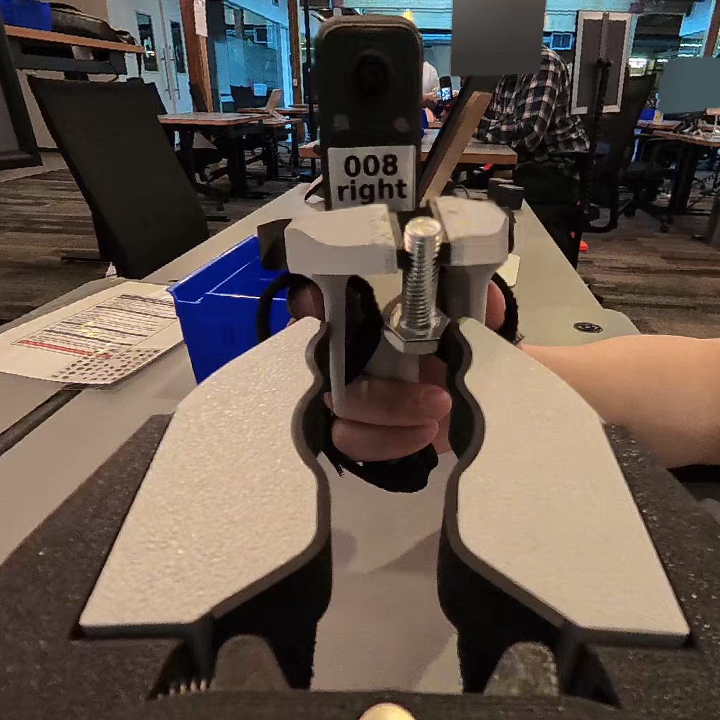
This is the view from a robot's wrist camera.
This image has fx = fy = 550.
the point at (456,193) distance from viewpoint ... 170.4 cm
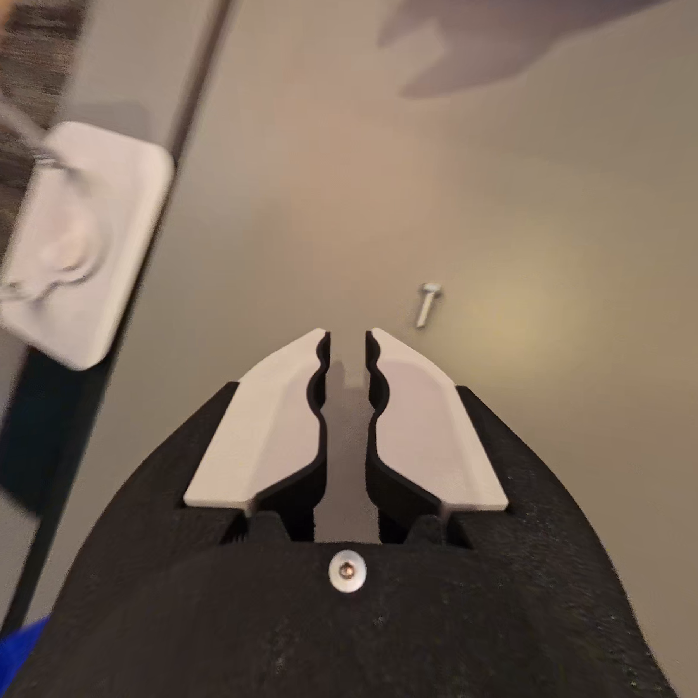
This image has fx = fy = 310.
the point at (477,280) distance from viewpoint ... 21.8 cm
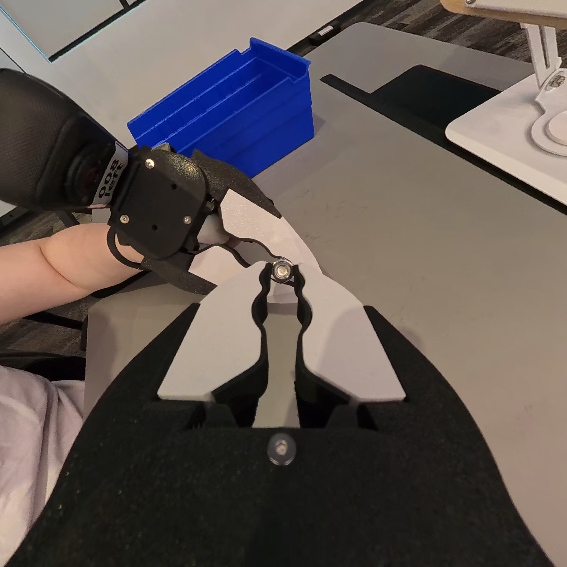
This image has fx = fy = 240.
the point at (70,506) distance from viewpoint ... 4.4 cm
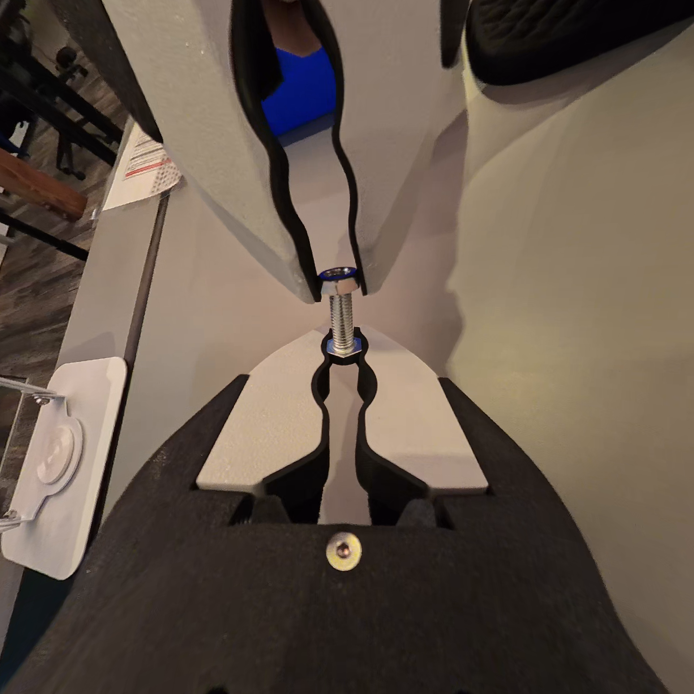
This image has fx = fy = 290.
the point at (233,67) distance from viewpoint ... 6.3 cm
